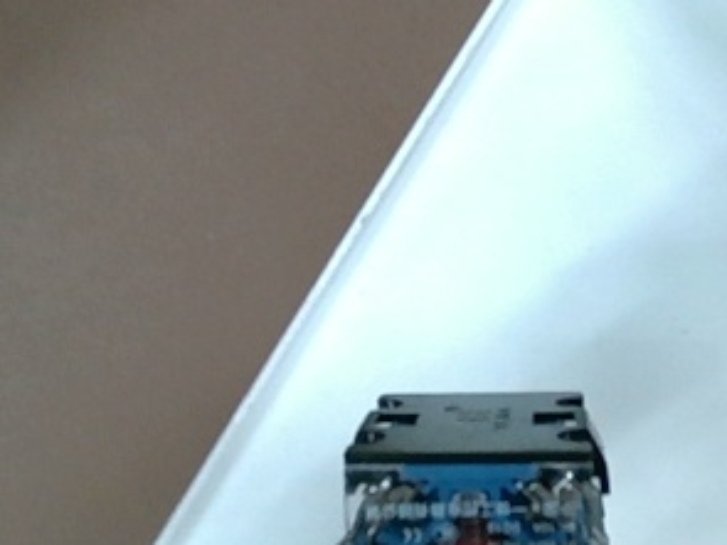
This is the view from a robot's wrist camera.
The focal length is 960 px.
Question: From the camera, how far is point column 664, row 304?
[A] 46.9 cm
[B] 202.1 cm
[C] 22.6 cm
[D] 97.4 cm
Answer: C

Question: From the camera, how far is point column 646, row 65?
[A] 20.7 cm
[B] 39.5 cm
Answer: A

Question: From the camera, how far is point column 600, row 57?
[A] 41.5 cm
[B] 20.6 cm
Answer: B

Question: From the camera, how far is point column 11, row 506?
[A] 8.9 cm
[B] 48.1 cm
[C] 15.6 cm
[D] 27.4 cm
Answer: B

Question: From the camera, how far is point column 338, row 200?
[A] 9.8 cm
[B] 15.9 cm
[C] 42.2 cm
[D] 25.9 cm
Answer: C

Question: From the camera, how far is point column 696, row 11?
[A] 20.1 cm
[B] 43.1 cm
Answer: A

